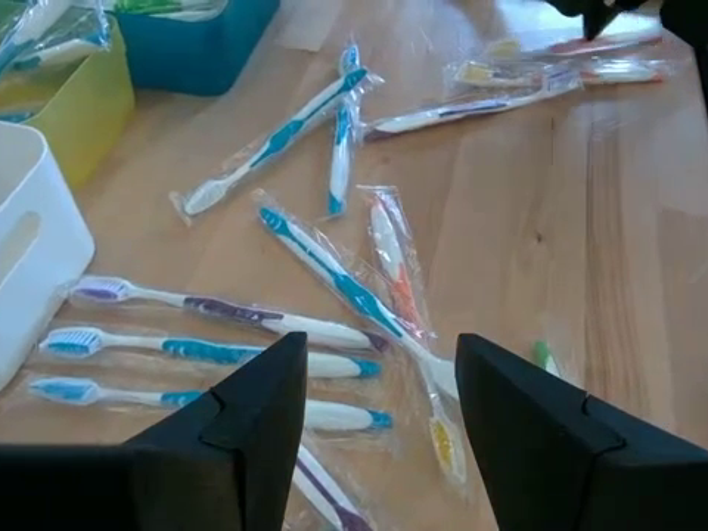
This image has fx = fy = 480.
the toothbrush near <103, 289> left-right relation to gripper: Left
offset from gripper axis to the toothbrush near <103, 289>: Left: 5.8 inches, down: 2.0 inches
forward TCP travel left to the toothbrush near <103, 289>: 6.3 inches
